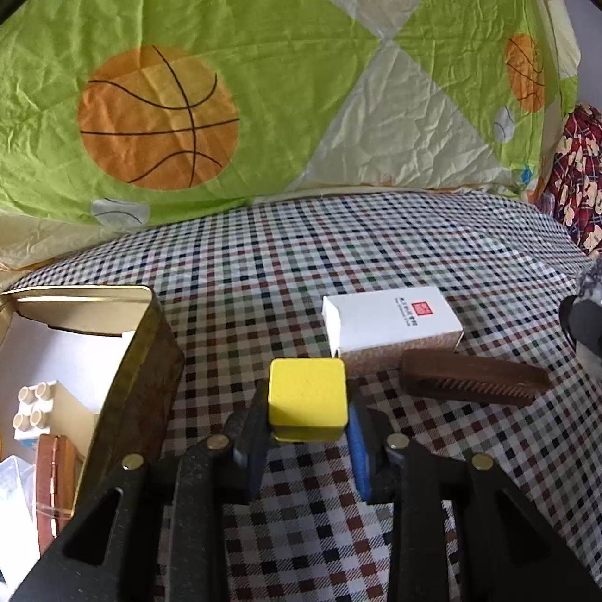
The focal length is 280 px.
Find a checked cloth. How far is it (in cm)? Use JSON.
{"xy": [241, 281], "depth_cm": 21.9}
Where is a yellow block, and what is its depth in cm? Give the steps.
Pixel: (306, 387)
Opposite edges: (267, 400), (347, 399)
Apparent size = sqrt((347 - 267)^2 + (400 - 399)^2) = 80 px
Real size: about 3.0 cm
Distance from the camera = focal length * real size / apparent size = 280 * 3.0 / 80 = 10.5 cm
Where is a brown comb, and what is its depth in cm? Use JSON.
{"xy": [429, 373], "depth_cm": 13.3}
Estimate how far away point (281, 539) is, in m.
0.096
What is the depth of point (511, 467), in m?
0.110
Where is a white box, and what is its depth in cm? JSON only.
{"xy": [370, 329], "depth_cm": 15.0}
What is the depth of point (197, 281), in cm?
21.8
